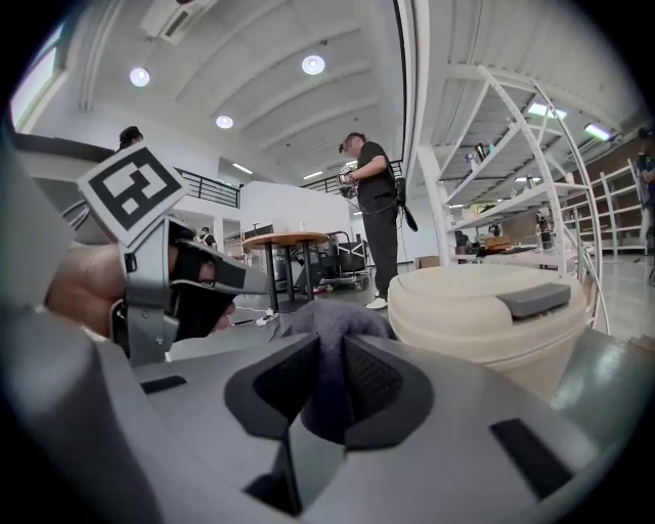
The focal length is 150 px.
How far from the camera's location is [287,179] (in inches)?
304.56

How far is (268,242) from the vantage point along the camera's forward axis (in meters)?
1.452

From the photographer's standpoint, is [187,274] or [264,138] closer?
[187,274]

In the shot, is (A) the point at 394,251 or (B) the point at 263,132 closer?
(A) the point at 394,251

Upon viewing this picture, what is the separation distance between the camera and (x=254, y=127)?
4356 millimetres

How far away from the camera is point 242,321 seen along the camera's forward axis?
1.194 meters

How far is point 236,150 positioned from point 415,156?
248.70 inches

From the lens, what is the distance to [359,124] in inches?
189.88

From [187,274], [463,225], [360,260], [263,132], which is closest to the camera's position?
[187,274]

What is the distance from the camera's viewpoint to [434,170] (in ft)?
7.001

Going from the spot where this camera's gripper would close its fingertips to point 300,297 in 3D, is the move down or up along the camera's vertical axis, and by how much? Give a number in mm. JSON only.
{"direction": "down", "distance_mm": 507}

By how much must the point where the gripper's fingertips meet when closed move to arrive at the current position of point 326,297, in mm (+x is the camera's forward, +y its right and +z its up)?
(1824, -20, -457)

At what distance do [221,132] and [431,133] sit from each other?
6485mm

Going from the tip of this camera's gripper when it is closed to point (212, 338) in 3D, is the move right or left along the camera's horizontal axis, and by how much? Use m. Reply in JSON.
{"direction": "left", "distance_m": 0.823}

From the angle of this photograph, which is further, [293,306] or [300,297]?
[300,297]

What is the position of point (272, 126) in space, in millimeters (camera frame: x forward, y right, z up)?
(4519, -2100, 4890)

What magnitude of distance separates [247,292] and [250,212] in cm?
561.0

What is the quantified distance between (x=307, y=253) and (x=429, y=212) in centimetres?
542.4

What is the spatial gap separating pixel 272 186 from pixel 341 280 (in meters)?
4.112

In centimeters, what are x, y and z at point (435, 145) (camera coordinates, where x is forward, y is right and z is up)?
(240.7, 221.8, 233.1)

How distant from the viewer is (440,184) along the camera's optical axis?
6.897 ft

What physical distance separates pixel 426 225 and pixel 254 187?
20.813 ft

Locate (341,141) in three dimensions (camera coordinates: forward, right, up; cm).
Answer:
(576.7, 53.0, 503.8)

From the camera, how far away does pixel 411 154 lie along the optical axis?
2707 millimetres

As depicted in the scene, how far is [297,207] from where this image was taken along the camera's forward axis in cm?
419.5

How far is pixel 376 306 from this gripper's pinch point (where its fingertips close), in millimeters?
1275

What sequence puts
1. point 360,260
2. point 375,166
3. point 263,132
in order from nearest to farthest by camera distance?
point 375,166 → point 360,260 → point 263,132
